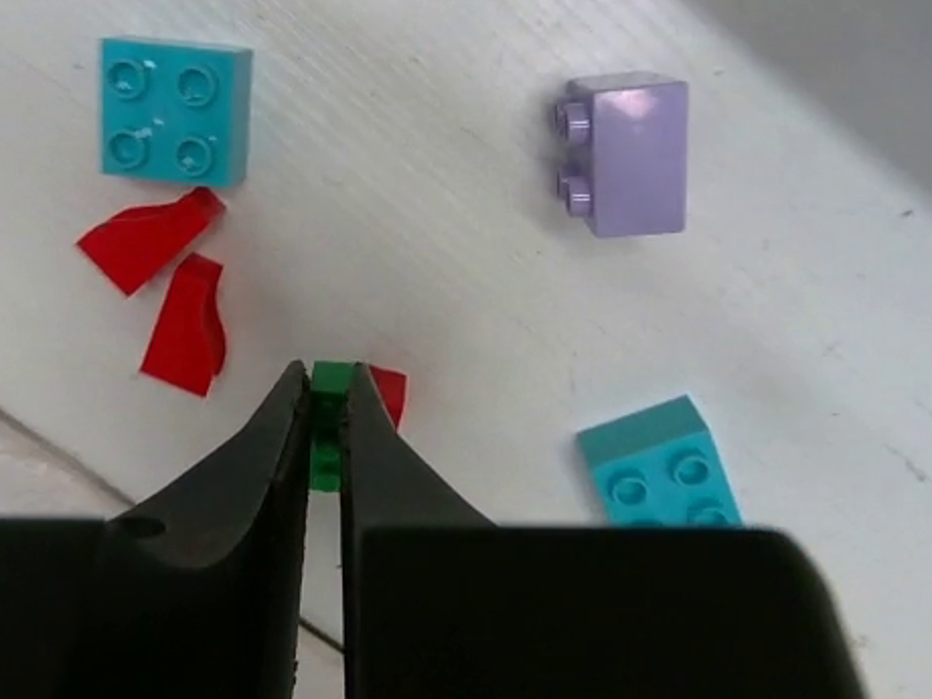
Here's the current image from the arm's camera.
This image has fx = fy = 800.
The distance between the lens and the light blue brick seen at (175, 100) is 7 in.
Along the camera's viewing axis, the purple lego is 6 in out.
